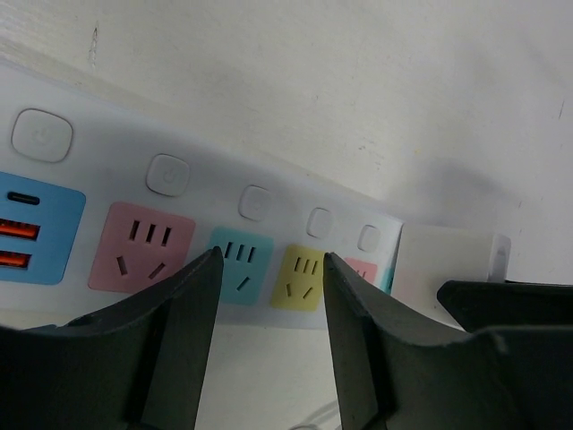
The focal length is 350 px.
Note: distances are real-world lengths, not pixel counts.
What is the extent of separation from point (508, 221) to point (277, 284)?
0.333m

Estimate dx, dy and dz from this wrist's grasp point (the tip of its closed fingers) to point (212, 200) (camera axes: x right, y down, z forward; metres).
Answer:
(-0.024, -0.025, -0.006)

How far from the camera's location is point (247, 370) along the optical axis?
214 mm

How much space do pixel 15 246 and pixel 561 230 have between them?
618 mm

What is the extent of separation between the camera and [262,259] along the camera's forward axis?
16.5 cm

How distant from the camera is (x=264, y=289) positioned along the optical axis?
169 mm

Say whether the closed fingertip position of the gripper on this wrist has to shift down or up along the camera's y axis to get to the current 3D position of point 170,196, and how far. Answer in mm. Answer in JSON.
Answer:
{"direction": "up", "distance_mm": 25}

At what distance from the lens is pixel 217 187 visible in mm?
144

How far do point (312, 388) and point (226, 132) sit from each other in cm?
18.7

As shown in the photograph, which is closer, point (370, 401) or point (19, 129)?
point (370, 401)

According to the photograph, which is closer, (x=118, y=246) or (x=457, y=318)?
(x=118, y=246)

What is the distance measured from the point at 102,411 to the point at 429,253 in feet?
0.626

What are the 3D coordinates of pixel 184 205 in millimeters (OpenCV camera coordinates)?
(-39, -5, 137)

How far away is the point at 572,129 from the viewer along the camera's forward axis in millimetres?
447

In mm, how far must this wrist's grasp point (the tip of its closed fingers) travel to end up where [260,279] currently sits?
22

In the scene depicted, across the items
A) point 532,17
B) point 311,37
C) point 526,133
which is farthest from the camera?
point 526,133

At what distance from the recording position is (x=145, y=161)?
0.408 ft

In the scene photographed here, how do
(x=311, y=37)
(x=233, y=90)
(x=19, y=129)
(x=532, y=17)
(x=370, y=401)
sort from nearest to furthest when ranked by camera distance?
(x=370, y=401) < (x=19, y=129) < (x=233, y=90) < (x=311, y=37) < (x=532, y=17)

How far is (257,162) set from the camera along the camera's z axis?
15.5 centimetres

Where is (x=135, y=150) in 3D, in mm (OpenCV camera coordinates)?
(-52, -23, 122)

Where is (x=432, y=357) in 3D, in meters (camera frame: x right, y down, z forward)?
(0.019, 0.018, 0.045)

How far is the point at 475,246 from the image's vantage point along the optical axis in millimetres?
191

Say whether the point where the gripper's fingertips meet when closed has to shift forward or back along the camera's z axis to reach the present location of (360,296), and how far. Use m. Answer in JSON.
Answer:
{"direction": "back", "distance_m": 0.054}

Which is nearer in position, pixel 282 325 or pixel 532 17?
pixel 282 325

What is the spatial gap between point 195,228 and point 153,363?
0.071m

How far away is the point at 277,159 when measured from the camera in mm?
198

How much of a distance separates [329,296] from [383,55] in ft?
0.581
